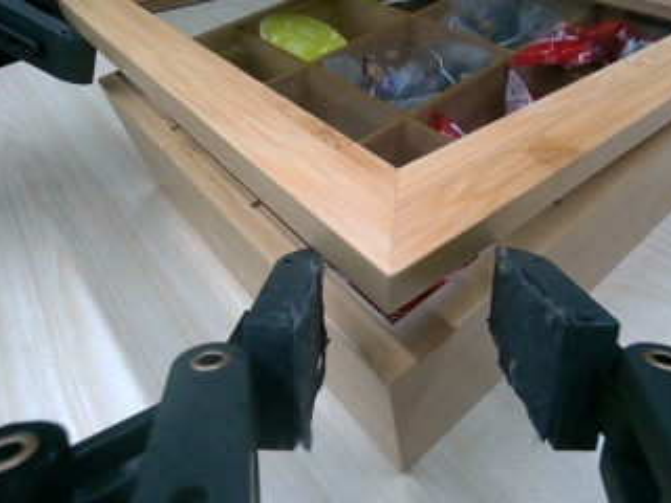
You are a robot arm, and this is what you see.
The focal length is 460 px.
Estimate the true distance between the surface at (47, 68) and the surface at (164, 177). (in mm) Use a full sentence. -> As the crow flies, the surface at (47, 68) to the surface at (164, 177) is 68 millimetres.
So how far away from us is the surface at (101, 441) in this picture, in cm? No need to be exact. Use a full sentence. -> From where the picture was taken, the surface at (101, 441) is about 6 centimetres away.
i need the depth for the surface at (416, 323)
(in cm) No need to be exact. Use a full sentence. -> The surface at (416, 323) appears at a camera distance of 12 centimetres.
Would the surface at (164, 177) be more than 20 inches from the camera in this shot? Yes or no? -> no
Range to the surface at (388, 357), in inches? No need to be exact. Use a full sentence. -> The surface at (388, 357) is at a depth of 4 inches.
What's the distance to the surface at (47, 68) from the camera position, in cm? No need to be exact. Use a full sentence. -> The z-distance from the camera to the surface at (47, 68) is 22 centimetres.
